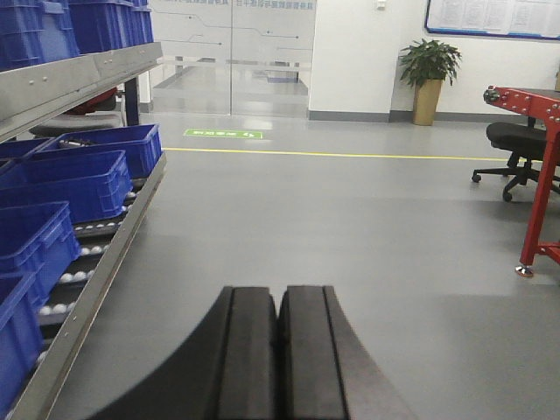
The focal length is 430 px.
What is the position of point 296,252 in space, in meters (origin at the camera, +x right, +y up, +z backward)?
(0.117, -0.293, -2.055)

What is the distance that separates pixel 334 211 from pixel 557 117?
1178 mm

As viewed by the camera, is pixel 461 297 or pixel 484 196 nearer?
pixel 461 297

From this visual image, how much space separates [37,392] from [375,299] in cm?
128.5

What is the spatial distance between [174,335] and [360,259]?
3.104ft

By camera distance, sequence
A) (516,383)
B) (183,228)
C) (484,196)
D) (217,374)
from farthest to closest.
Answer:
(484,196)
(183,228)
(516,383)
(217,374)

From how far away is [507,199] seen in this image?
2.771 meters

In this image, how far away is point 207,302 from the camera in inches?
65.46

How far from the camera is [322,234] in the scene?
2.248 metres

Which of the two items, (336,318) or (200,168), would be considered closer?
(336,318)

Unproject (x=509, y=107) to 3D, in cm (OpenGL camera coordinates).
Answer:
(116.5, 41.5, -211.4)

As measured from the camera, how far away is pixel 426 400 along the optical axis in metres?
1.289

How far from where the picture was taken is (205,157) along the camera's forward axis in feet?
11.120

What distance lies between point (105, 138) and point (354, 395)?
2.177 meters

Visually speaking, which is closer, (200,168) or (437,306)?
(437,306)

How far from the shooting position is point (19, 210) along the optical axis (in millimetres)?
1163

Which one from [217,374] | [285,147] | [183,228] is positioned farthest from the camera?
[285,147]

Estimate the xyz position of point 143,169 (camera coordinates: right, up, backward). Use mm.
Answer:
(-560, 98, -1874)

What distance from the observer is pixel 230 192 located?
2.712 meters

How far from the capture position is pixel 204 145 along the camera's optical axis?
3807mm

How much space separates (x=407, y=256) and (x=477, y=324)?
49.9 cm

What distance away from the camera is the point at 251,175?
9.953 feet

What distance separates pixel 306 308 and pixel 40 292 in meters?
1.091
